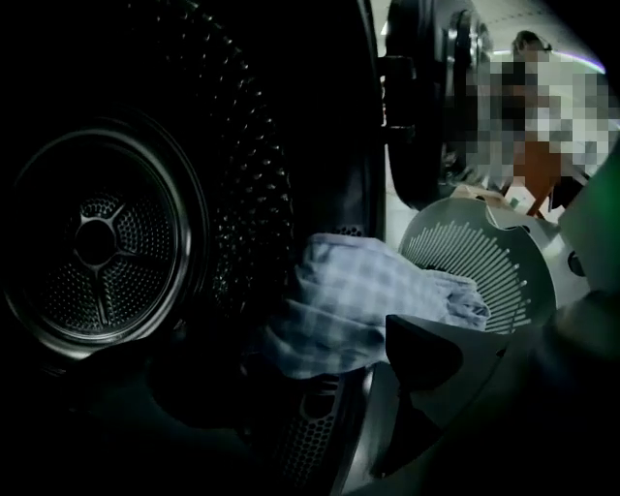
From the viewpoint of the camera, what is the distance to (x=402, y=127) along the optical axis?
0.106 metres

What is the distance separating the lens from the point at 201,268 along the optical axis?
0.358 meters

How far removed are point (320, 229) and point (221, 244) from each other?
329 mm

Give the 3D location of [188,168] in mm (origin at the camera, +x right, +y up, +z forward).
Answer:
(-328, 207, 285)

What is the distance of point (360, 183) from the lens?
5.34 inches

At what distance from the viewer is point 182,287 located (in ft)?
1.002

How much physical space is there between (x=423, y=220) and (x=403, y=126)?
0.618 feet

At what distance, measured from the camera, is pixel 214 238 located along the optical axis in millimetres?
374

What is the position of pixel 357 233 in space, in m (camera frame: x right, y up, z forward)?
(0.049, 0.015, 0.159)

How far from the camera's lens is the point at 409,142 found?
115 millimetres

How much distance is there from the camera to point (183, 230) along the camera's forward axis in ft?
1.029

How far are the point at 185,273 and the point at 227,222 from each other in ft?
0.598

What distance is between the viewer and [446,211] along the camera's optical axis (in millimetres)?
233

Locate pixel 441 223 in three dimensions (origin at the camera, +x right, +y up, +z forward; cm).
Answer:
(27.7, 5.2, 25.7)

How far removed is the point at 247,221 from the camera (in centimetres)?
31.6

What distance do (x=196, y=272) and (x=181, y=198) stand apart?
0.205 m

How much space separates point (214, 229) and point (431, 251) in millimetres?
604
